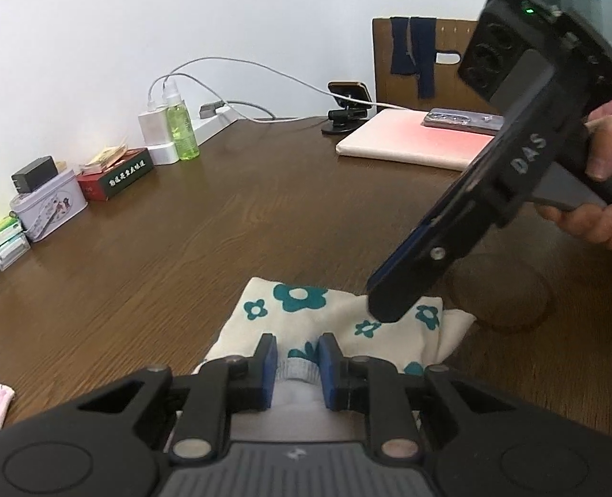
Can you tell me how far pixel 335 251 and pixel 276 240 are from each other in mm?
54

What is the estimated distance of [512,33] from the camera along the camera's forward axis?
0.15 meters

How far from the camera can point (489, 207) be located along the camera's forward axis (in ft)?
0.45

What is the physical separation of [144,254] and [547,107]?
0.33m

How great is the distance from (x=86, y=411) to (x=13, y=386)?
0.787ft

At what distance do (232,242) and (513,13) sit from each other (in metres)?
0.28

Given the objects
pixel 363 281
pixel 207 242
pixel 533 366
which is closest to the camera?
pixel 533 366

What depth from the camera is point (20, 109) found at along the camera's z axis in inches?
14.04

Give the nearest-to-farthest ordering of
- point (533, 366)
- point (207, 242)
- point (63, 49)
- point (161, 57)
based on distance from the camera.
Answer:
point (533, 366)
point (207, 242)
point (63, 49)
point (161, 57)

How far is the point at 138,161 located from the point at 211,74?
27.3cm

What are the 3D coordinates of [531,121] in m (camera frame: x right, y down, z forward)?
(0.099, -0.055, 0.125)

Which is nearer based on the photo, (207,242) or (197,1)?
(207,242)

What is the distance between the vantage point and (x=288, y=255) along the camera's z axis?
0.28 meters

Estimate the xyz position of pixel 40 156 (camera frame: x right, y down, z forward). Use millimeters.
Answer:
(-396, -140, 406)

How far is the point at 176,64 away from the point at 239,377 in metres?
0.64

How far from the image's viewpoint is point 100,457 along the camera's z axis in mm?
48

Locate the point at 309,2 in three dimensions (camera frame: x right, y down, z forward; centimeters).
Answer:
(1.6, -67.3, 79.6)

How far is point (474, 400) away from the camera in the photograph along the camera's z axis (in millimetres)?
75

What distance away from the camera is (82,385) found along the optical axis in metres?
0.19

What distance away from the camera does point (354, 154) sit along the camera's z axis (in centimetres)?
41.1

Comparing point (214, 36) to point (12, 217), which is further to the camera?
point (214, 36)

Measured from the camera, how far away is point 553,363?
6.08 inches
